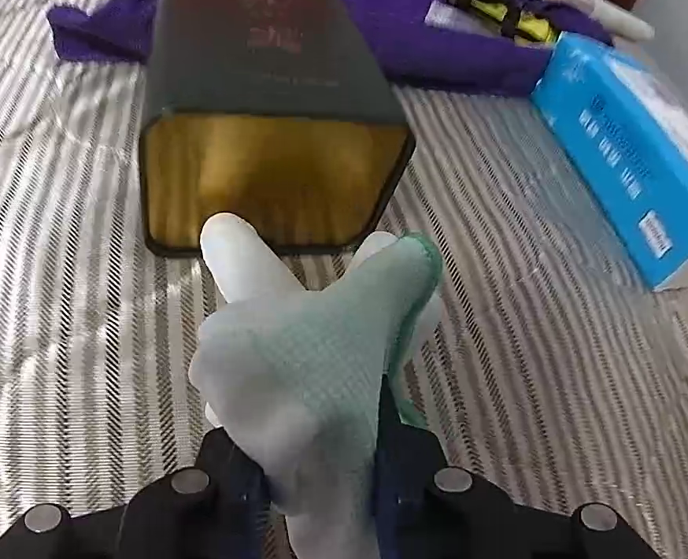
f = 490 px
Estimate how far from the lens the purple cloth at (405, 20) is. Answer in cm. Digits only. 22.9
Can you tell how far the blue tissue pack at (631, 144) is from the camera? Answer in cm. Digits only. 21.8
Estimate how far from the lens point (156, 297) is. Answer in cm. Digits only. 15.0
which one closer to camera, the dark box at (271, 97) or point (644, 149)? dark box at (271, 97)
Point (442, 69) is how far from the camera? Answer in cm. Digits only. 25.3
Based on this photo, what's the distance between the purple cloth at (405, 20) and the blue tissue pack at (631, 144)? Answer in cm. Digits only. 13.8
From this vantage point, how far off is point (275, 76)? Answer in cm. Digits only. 12.7
